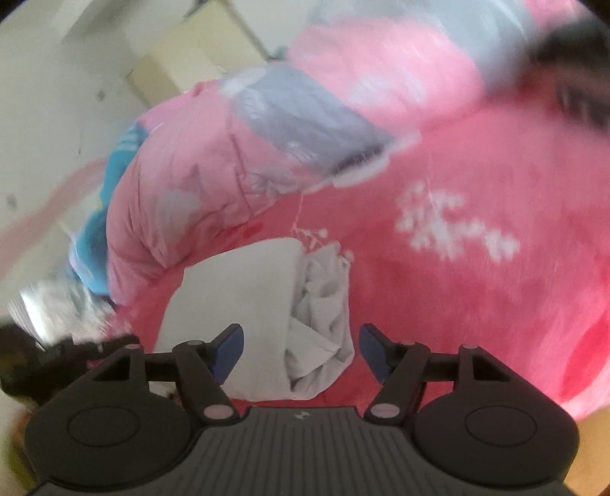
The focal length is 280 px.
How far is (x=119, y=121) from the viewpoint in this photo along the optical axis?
62.64 inches

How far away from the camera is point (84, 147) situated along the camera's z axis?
128.2cm

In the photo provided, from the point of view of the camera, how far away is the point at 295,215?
0.435 m

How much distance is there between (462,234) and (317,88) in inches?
11.99

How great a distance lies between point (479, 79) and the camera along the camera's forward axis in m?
0.314

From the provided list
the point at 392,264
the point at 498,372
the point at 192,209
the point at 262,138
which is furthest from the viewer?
the point at 192,209

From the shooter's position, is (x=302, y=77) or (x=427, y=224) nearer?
(x=427, y=224)

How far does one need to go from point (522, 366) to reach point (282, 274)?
0.598ft

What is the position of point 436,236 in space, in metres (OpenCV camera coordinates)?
(0.110, -0.021, 0.216)

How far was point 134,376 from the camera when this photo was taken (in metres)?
0.063

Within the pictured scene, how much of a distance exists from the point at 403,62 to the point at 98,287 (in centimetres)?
81.0

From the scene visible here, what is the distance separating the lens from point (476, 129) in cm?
32.2

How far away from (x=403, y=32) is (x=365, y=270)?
36.7cm

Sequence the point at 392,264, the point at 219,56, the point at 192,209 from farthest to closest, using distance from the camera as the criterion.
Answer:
the point at 219,56
the point at 192,209
the point at 392,264

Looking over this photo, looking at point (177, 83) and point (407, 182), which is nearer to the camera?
point (407, 182)

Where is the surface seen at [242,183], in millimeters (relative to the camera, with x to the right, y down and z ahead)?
(-110, -145, 504)

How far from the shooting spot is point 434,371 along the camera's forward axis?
87 millimetres

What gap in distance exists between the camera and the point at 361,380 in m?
0.169

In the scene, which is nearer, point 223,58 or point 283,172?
point 283,172

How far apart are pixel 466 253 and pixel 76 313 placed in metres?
0.897

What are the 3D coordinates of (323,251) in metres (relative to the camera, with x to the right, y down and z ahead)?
(0.018, -0.010, 0.251)

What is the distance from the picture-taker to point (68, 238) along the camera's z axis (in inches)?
41.13

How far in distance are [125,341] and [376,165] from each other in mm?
396
